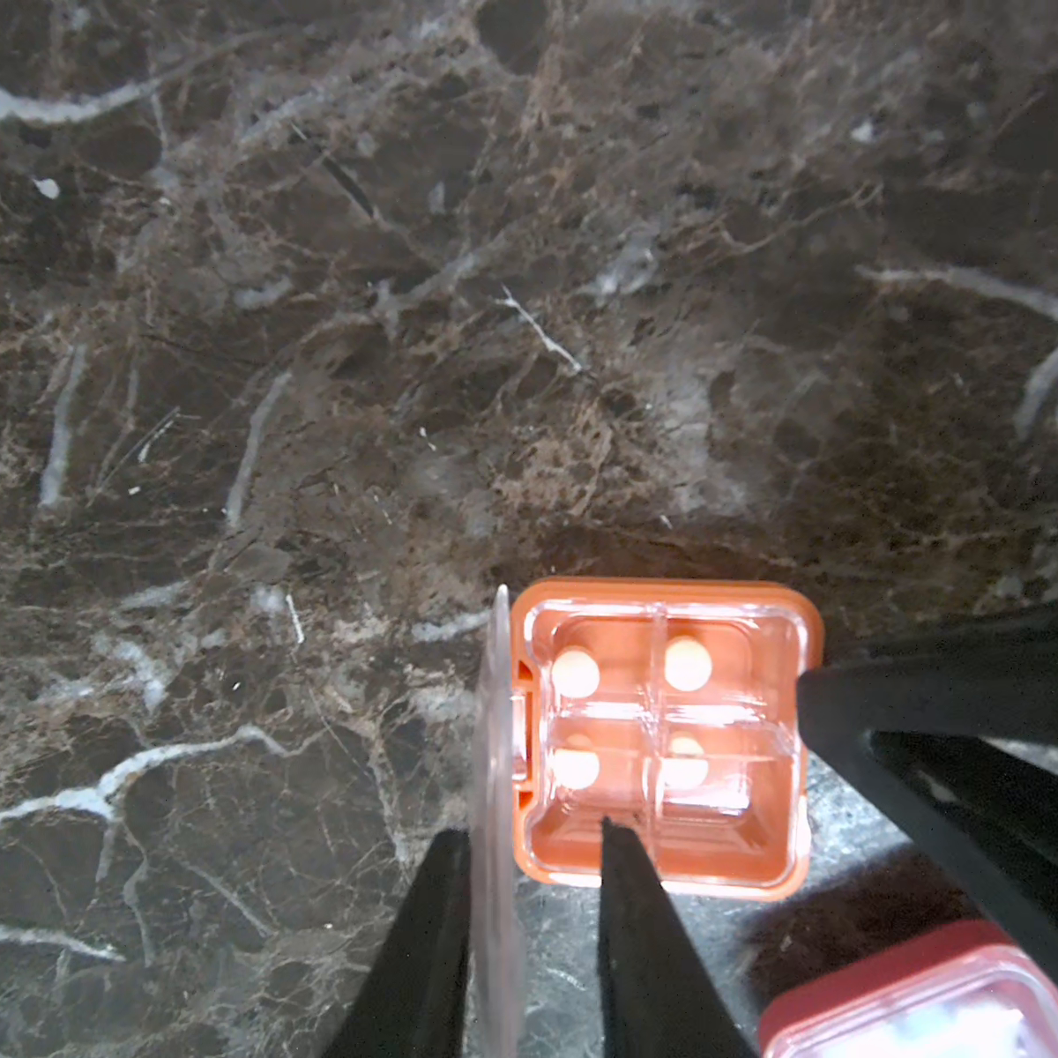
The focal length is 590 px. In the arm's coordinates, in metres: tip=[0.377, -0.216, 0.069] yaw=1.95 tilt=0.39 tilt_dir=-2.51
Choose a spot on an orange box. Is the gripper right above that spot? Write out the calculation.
Orange box: pixel (655, 736)
Going straight down, the gripper lands at: (552, 740)
Gap right in the picture ≈ 0.024 m
Gap up in the picture ≈ 0.001 m
Picture right, in the arm's axes = (cos(yaw), sin(yaw)) = (cos(1.95), sin(1.95)) = (-0.370, 0.929)
Picture up, in the arm's axes = (-sin(yaw), cos(yaw)) = (-0.929, -0.370)
Move = gap right × picture right + gap up × picture up = 0.024 × (-0.370, 0.929) + 0.001 × (-0.929, -0.370) = (-0.010, 0.022) m
New position = tip + move = (0.377, -0.216) + (-0.010, 0.022) = (0.367, -0.194) m
Length of the move = √((-0.010)² + 0.022²) = 0.024 m
Lined up (within 0.02 m)? 0.024 ≥ 0.02, so no
